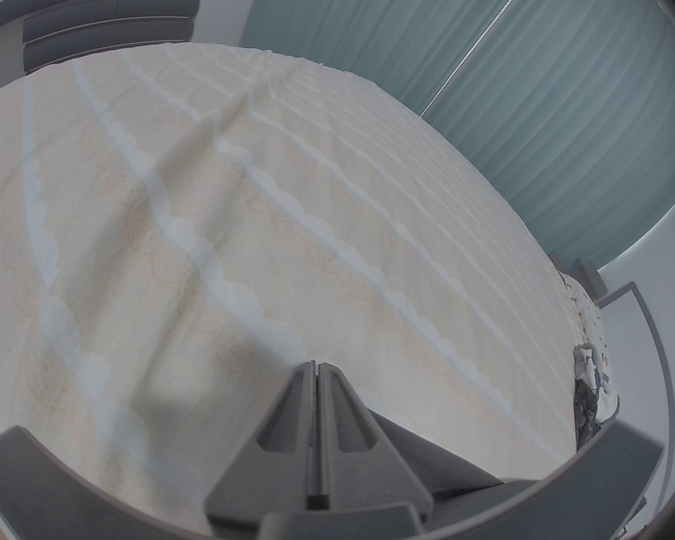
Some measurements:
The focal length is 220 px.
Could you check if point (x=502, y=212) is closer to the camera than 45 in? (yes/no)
Yes
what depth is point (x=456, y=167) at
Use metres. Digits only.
0.564
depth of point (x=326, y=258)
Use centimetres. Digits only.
14.3
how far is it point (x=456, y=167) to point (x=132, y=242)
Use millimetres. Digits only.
728
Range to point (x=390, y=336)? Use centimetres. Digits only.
13.9
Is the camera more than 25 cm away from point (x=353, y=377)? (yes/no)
No
